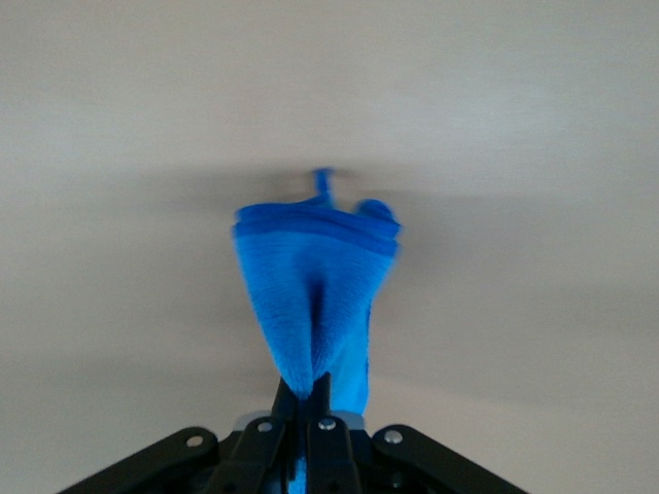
Query: the depth at the point at (135,471)?
A) 33.2 cm
B) 22.0 cm
C) 14.6 cm
D) 9.7 cm
Result: D)
Query: What is the distance between the point at (437,445) and the towel @ (316,300), measured point to point?
A) 4.3 cm
B) 2.6 cm
C) 7.0 cm
Result: C)
Query: How far from the point at (399,397) is the point at (397,170)?
A) 61.8 cm
B) 25.7 cm
C) 39.8 cm
D) 16.5 cm
Result: D)
Query: Distance, the point at (306,173) to the point at (196,270)?
A) 34.3 cm
B) 19.3 cm
C) 6.1 cm
D) 10.8 cm
Result: D)
Query: How much distance lies between the point at (135,471) and the point at (211,150), point to point?
A) 11.8 cm
B) 21.5 cm
C) 39.2 cm
Result: B)
Query: What's the camera's distance to the towel @ (316,300)?
A) 29.2 cm
B) 4.7 cm
C) 15.8 cm
D) 8.6 cm
Result: C)
Query: what is the distance from camera to the point at (196,270) minus the distance to the point at (437,445)
A) 8.5 cm
B) 40.5 cm
C) 18.5 cm
Result: C)
